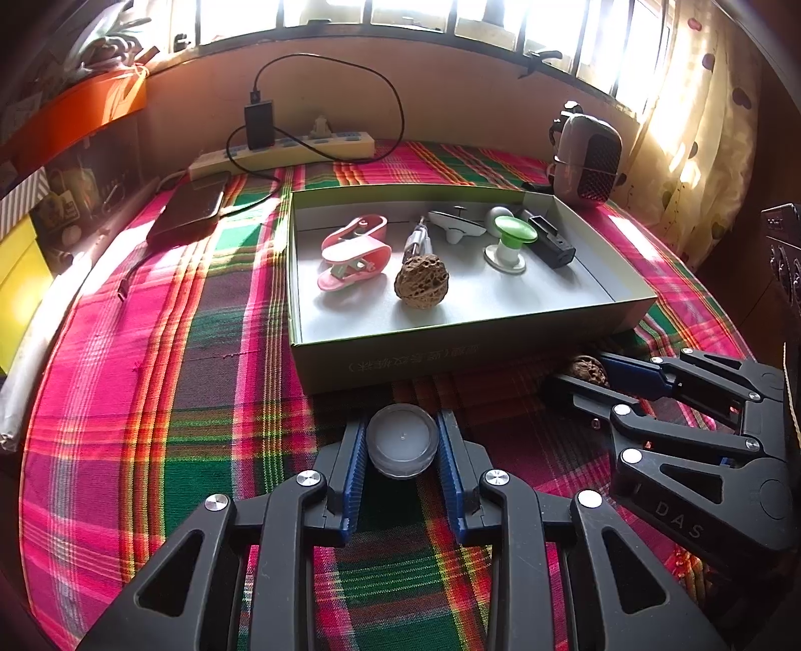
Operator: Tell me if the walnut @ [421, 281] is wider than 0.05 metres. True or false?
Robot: false
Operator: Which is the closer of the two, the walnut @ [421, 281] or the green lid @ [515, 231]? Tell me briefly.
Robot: The walnut, by the look of it.
